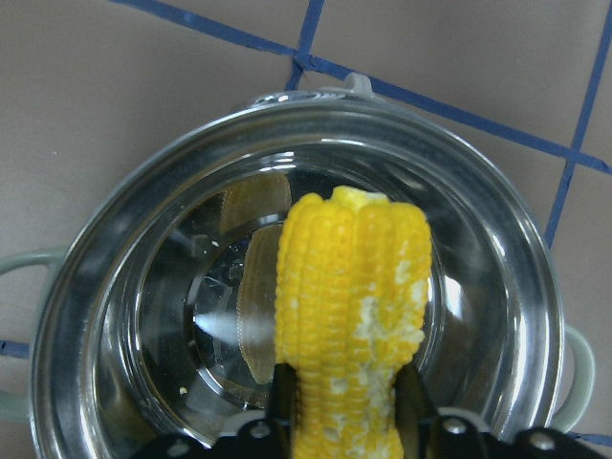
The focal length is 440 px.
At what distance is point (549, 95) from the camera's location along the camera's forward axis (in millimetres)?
359

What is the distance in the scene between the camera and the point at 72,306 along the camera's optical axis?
17.2cm

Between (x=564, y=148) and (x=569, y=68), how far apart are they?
0.065m

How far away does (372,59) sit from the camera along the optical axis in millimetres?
323

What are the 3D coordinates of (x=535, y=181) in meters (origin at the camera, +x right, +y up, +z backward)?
(0.186, 0.041, -0.364)

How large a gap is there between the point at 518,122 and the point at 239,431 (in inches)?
13.14

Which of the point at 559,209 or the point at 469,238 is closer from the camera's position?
the point at 469,238

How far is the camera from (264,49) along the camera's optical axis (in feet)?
0.998

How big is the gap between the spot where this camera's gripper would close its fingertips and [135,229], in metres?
0.102

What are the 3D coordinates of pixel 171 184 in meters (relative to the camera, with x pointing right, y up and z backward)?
(-0.055, 0.019, -0.180)

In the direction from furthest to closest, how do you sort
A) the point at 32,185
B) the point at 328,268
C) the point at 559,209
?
the point at 559,209, the point at 32,185, the point at 328,268

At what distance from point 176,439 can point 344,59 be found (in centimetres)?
27.7

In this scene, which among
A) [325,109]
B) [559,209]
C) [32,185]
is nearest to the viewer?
[325,109]

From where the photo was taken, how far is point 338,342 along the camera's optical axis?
0.487 ft

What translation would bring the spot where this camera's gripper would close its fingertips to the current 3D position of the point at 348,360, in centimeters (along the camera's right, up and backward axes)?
(0.1, 1.4, 1.2)

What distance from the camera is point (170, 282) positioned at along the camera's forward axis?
0.258m

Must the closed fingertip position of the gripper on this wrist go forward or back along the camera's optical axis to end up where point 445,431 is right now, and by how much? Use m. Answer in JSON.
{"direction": "back", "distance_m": 0.049}

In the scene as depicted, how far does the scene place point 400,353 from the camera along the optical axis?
150mm

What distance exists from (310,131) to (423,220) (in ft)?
0.216

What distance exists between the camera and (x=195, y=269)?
0.265 meters

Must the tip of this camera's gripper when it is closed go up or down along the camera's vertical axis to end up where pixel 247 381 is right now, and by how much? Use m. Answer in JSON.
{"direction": "down", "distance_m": 0.037}

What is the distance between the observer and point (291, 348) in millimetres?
155

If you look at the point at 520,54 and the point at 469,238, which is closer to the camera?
the point at 469,238

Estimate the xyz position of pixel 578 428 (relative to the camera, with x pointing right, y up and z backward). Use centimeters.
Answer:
(24.6, -18.1, -40.3)

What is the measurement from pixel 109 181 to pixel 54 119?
0.163ft

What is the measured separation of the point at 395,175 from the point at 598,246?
262 mm

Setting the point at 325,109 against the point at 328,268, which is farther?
the point at 325,109
